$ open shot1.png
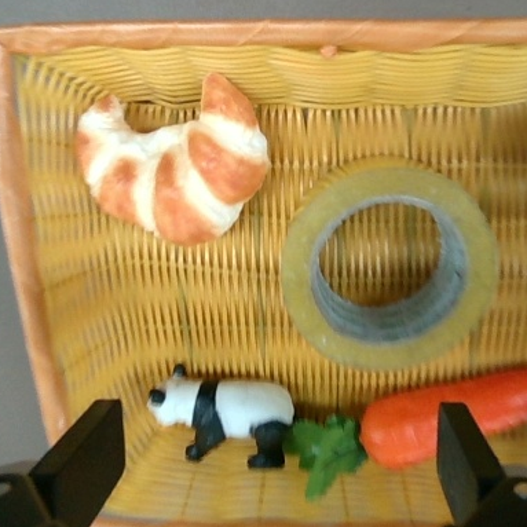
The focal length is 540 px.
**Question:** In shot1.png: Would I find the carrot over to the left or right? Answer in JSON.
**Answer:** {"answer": "right"}

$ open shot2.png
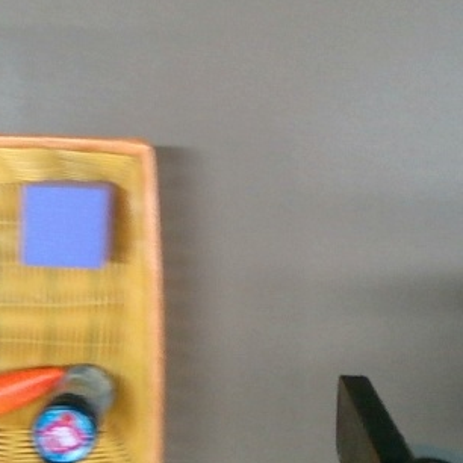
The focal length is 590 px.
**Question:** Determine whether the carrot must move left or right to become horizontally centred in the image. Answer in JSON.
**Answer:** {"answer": "right"}

